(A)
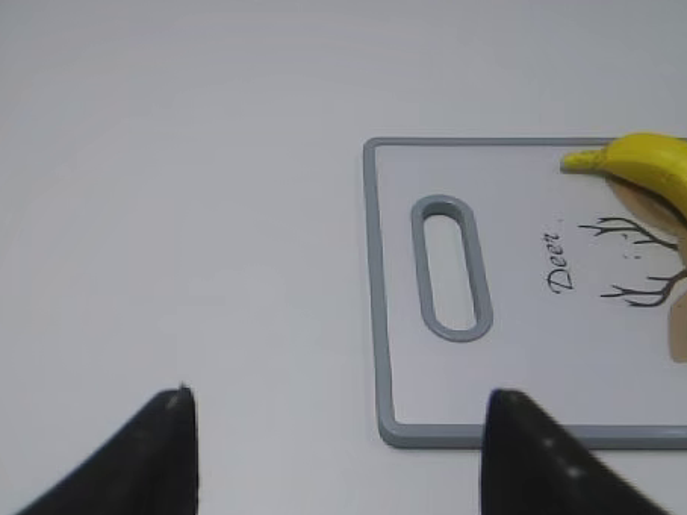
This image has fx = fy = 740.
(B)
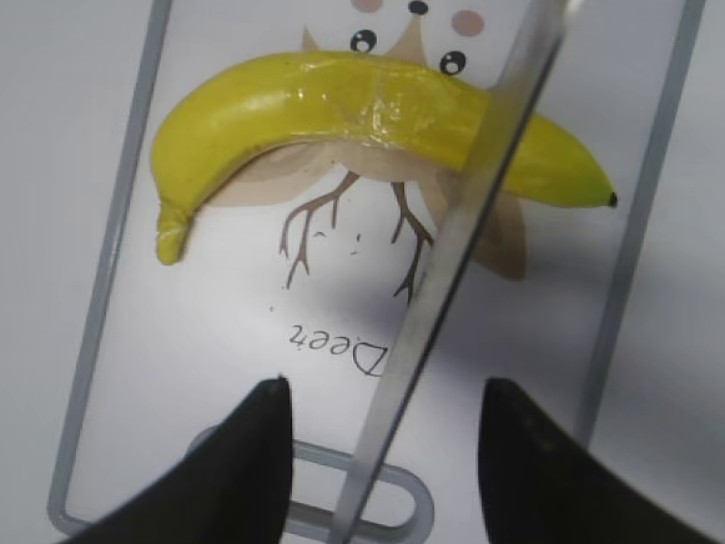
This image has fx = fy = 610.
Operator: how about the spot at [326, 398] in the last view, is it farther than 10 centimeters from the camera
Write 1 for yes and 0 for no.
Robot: 1
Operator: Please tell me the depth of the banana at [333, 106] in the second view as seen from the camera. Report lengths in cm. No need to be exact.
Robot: 22 centimeters, roughly.
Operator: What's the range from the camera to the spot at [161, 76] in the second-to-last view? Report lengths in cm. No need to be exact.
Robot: The spot at [161, 76] in the second-to-last view sits about 57 centimeters away.
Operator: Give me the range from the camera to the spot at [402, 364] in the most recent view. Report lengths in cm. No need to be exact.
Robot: It's roughly 26 centimeters from the lens.
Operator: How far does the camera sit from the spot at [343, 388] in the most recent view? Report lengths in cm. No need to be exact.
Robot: The camera is 27 centimeters from the spot at [343, 388] in the most recent view.
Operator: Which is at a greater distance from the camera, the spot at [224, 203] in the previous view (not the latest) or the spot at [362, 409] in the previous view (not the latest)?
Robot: I think the spot at [224, 203] in the previous view (not the latest).
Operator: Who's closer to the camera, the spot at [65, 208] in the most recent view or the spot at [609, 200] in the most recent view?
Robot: It looks like the spot at [609, 200] in the most recent view is nearer.
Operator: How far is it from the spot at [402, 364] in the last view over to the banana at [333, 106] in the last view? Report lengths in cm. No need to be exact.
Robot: About 11 centimeters apart.
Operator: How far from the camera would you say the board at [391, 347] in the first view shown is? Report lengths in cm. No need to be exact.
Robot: Looks like 40 centimeters.
